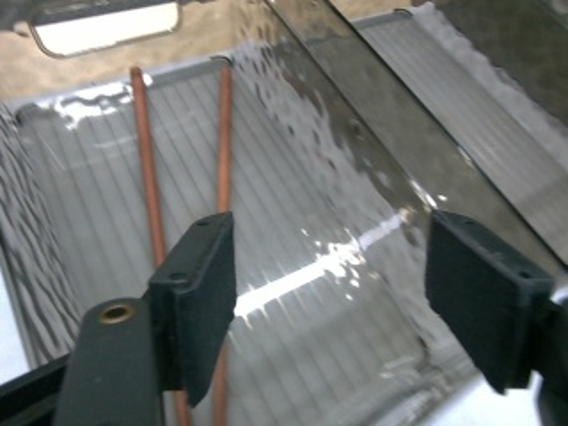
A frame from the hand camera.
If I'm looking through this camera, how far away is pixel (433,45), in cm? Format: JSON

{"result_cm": 33.9}

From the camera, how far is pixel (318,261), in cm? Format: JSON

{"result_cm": 22.3}

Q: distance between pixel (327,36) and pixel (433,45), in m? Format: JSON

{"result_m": 0.157}

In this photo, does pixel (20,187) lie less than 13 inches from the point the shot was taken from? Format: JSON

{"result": true}

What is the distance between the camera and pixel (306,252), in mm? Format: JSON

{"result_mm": 225}

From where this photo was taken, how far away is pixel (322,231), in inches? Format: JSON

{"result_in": 9.2}

